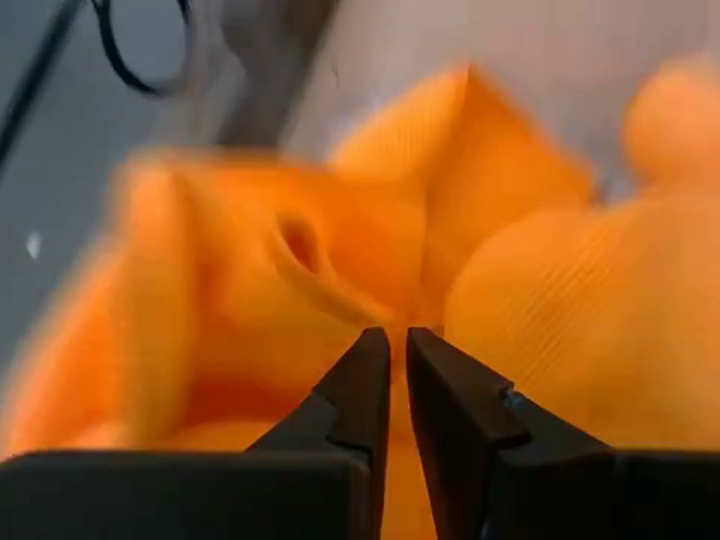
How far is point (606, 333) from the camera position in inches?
4.86

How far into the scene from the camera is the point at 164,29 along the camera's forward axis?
1.213 m

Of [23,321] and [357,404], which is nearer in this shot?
[357,404]

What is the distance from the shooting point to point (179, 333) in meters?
0.104

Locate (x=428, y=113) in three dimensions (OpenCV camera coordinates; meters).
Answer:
(0.022, -0.051, 0.159)

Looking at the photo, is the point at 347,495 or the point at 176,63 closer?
the point at 347,495

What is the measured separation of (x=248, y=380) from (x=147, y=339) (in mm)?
25

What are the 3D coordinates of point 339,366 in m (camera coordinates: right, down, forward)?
(-0.004, 0.017, 0.085)

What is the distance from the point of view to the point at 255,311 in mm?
112

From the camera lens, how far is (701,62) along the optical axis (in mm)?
191

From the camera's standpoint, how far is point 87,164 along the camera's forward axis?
119.5 cm

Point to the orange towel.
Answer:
(386, 306)

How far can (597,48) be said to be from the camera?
0.200 metres

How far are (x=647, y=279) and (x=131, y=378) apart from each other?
0.408ft

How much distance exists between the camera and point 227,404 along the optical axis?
0.112 meters

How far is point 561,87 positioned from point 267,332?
6.42 inches

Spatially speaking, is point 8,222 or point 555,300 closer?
point 555,300

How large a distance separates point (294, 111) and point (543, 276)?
14.6 cm
